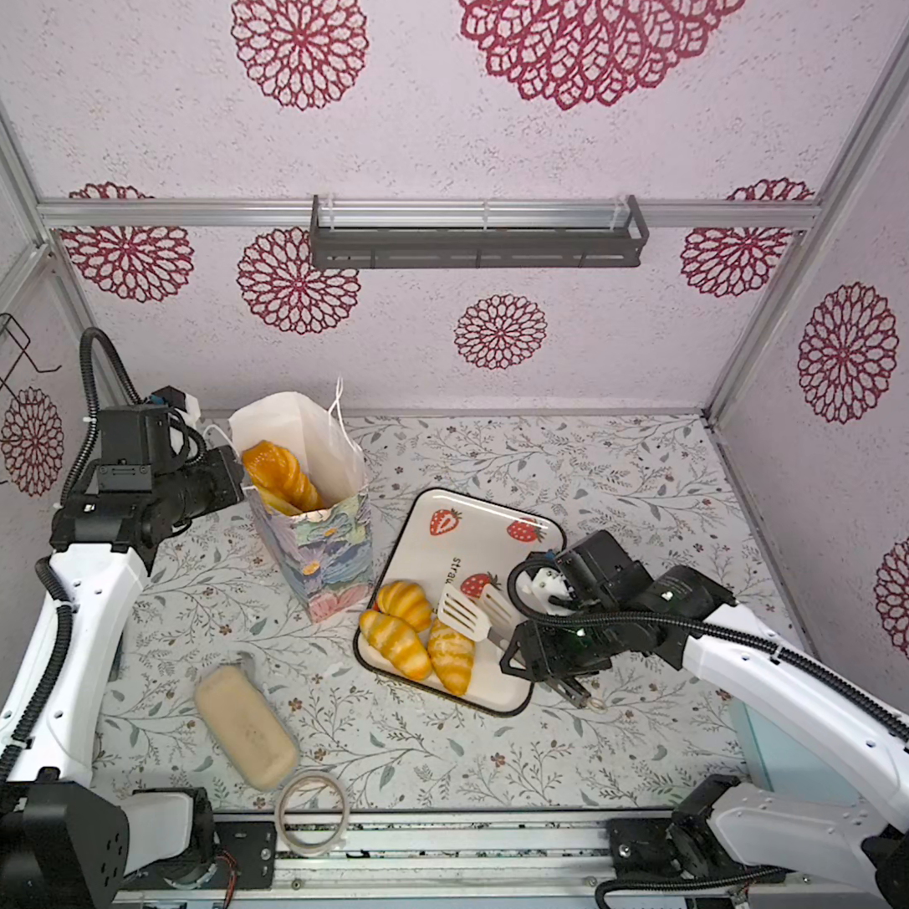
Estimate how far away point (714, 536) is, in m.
1.060
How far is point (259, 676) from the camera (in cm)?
91.3
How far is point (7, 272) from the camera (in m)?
0.905
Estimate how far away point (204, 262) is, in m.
1.028
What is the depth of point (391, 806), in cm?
79.8
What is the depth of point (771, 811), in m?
0.593
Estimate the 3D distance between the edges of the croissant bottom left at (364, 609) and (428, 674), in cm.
13.0
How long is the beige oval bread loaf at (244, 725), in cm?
18.5
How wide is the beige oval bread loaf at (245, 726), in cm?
8.6
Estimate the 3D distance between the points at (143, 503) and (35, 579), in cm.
10.0
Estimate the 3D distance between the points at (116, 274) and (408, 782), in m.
0.909
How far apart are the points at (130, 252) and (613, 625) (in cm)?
91.4
